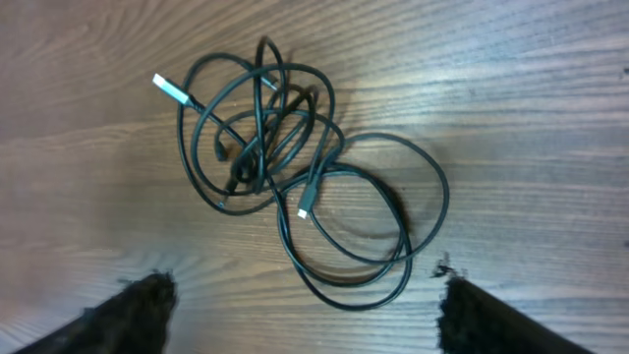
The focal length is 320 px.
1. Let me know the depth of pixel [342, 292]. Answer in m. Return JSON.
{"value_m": 0.296}
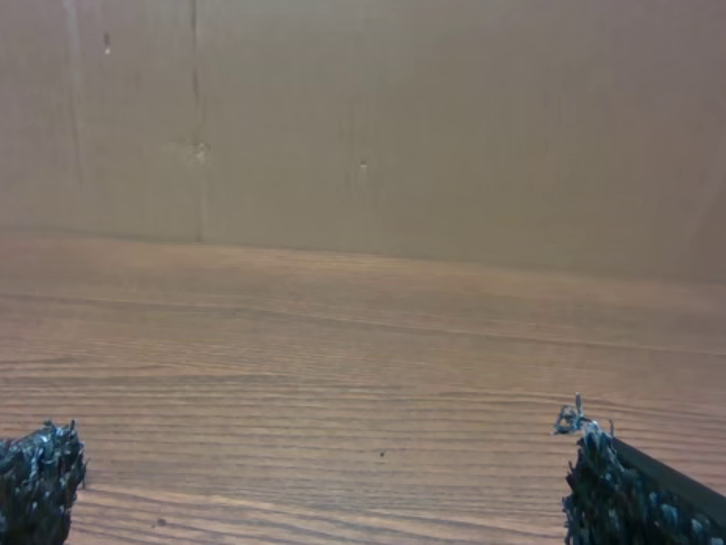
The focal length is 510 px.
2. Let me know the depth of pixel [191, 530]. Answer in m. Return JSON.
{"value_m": 0.275}
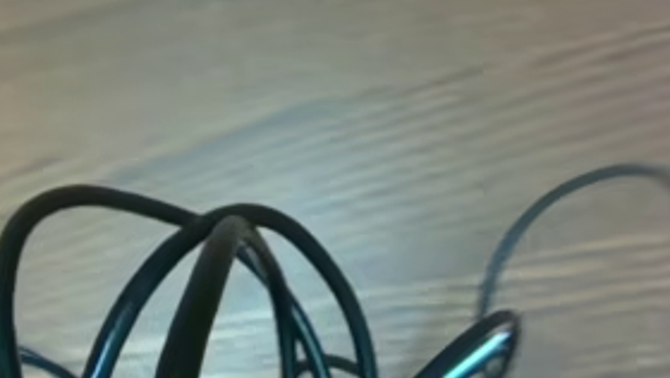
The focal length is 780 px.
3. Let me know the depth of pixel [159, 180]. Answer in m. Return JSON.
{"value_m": 0.463}
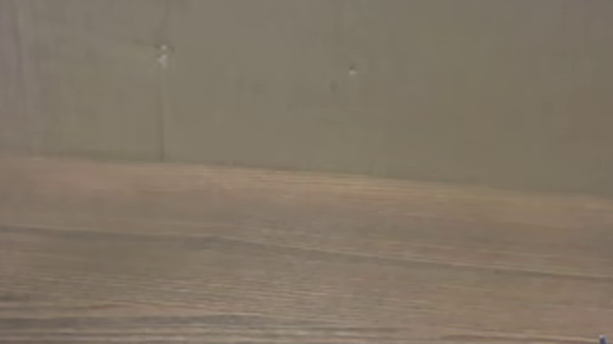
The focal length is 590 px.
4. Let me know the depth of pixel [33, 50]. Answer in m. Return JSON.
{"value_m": 0.612}
